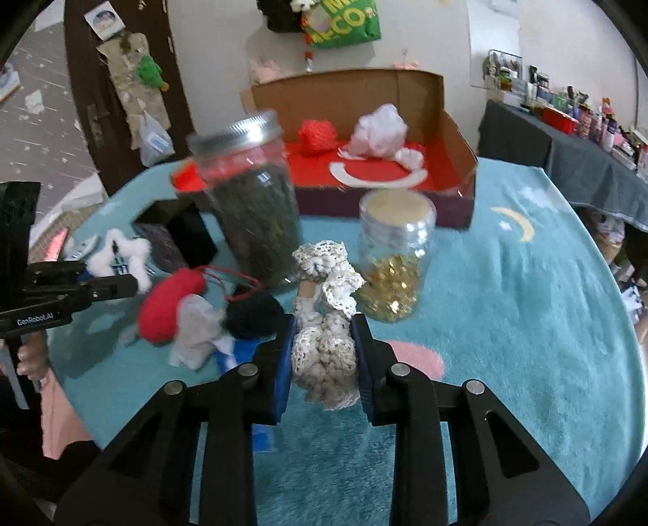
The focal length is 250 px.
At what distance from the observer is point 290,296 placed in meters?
0.189

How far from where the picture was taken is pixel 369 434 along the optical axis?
0.108m

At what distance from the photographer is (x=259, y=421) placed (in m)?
0.063

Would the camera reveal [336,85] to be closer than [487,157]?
Yes

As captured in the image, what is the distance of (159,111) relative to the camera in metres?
1.103

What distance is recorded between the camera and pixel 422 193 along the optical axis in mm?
197

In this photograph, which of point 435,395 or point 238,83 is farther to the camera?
point 238,83

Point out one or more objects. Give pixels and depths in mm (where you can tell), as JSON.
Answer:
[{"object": "lace scrunchie", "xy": [324, 324]}, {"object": "tall jar", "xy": [255, 202], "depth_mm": 140}, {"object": "cardboard box", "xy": [405, 101], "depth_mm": 350}, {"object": "red ball", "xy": [318, 136], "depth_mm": 356}, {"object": "small jar", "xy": [395, 251], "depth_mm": 123}]

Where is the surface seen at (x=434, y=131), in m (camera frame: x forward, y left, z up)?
(0.369, -0.199, 0.224)

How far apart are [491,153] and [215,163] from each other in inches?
47.95

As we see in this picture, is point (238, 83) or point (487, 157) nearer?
point (487, 157)

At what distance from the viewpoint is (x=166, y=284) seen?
0.569 feet

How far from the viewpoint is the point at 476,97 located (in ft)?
2.850

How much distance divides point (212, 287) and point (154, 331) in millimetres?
70

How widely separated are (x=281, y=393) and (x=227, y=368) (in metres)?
0.073

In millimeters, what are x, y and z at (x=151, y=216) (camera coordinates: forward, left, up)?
(188, 156, 38)

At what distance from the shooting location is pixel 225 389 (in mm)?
66

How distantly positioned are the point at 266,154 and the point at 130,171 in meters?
1.456
